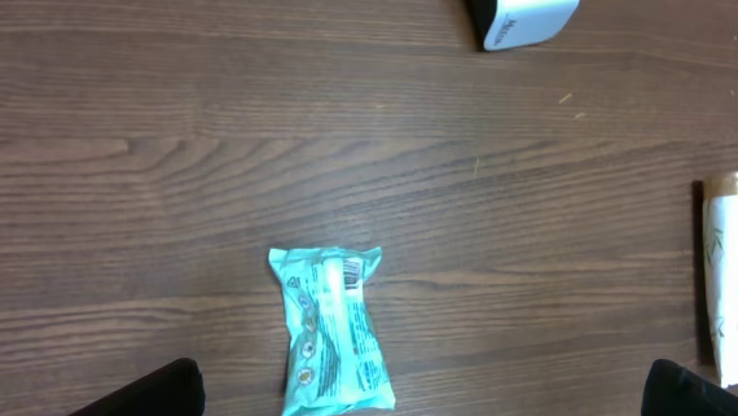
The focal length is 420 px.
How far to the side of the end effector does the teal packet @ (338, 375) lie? 5.6 cm left
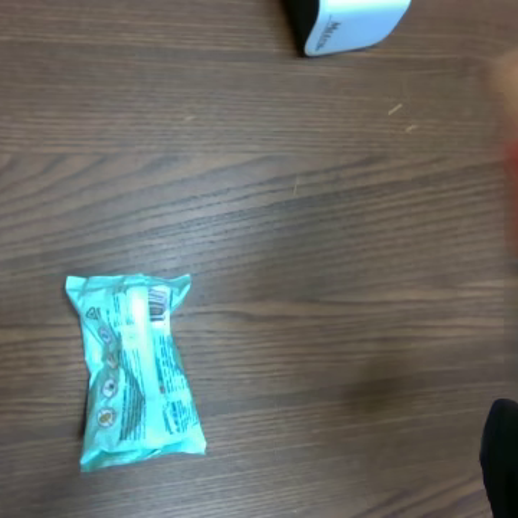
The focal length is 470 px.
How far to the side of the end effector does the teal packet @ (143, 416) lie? 5.6 cm left
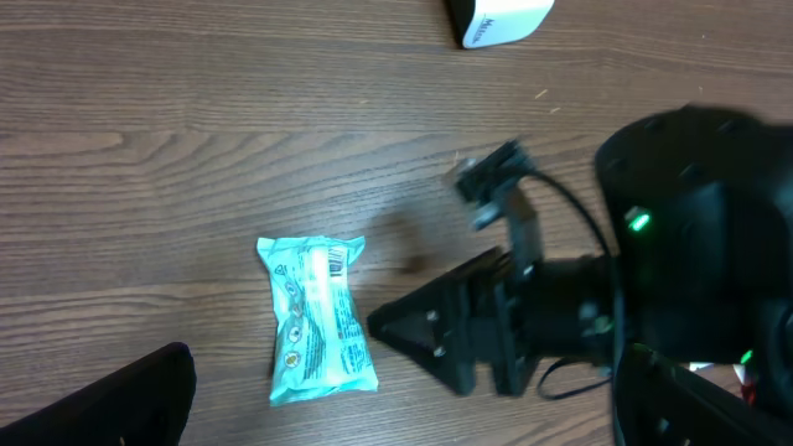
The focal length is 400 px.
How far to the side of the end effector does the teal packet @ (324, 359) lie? 5.6 cm left
